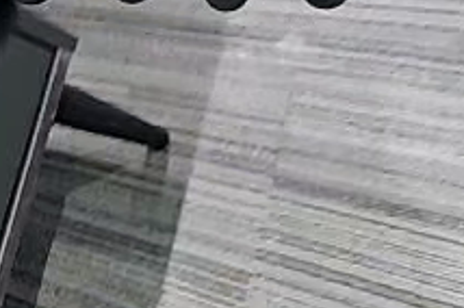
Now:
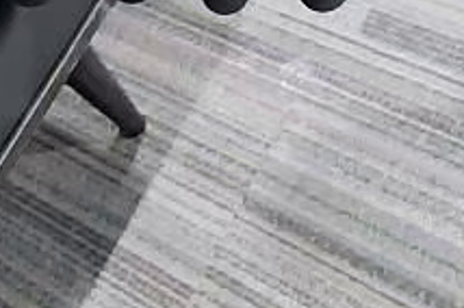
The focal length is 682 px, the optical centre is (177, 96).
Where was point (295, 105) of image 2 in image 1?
[298, 77]
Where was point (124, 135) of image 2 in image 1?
[153, 149]
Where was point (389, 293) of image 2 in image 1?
[430, 232]
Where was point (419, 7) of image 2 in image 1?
out of view
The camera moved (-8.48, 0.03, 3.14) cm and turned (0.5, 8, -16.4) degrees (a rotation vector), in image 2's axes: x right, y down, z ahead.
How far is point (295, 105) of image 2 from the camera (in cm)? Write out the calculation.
Same point in image 1: (298, 77)
Lens distortion: small
Without the rotation = (298, 77) rotated by (-0.5, -8, 16.4) degrees = (202, 104)
Disparity in x = 202 - 295 = -93 px
Pixels from centre = 202 - 177 = 25 px
Depth = (focal length * move right - pixels from centre * move ahead) / disparity = (682 * (-8.48) - 25 * 3.14) / (-93) = (-5783.36 - 78.5) / (-93) = -5861.86 / (-93) = 63.0 cm
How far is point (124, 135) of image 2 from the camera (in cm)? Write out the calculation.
Same point in image 1: (153, 149)
Lens distortion: small
Without the rotation = (153, 149) rotated by (-0.5, -8, 16.4) degrees = (43, 133)
Disparity in x = 43 - 124 = -81 px
Pixels from centre = 43 - 177 = -134 px
Depth = (focal length * move right - pixels from centre * move ahead) / disparity = (682 * (-8.48) - (-134) * 3.14) / (-81) = (-5783.36 - (-420.76)) / (-81) = -5362.6 / (-81) = 66.2 cm
